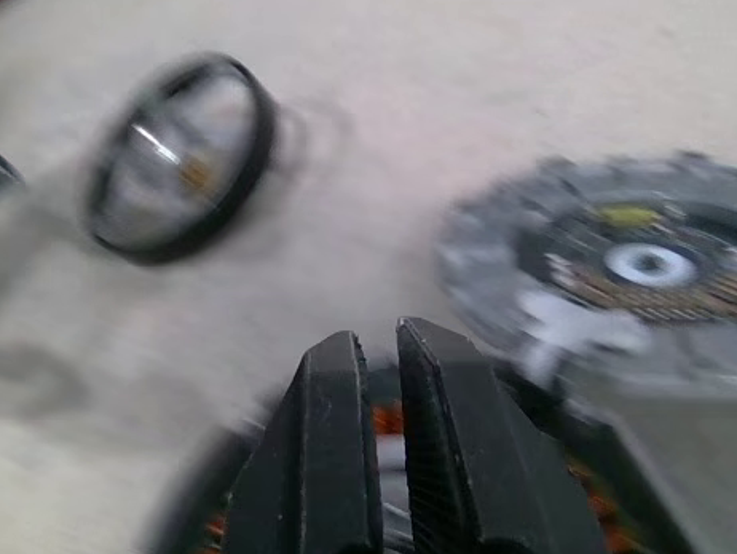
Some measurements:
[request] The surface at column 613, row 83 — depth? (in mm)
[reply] Close to 210mm.
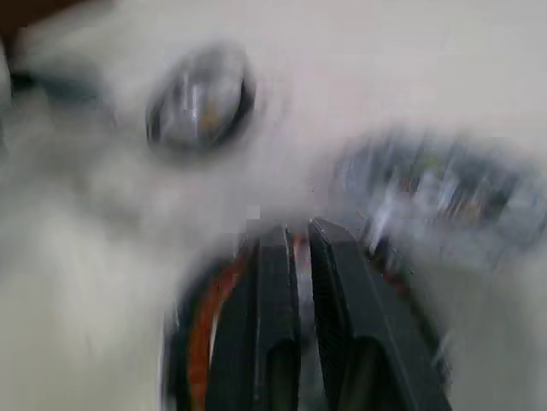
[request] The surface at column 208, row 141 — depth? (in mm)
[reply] Close to 234mm.
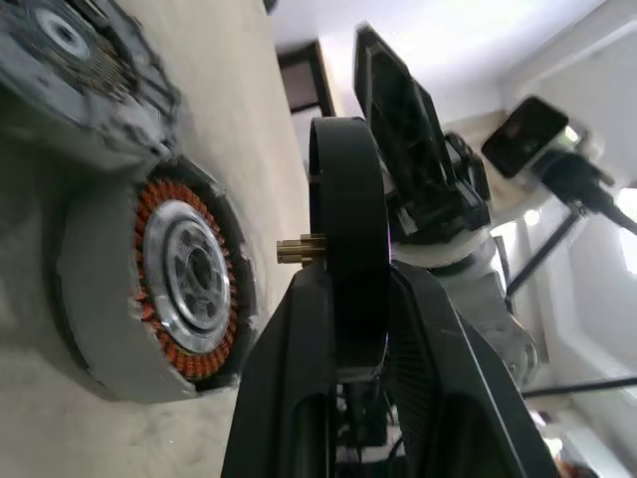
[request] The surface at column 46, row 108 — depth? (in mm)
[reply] Close to 110mm.
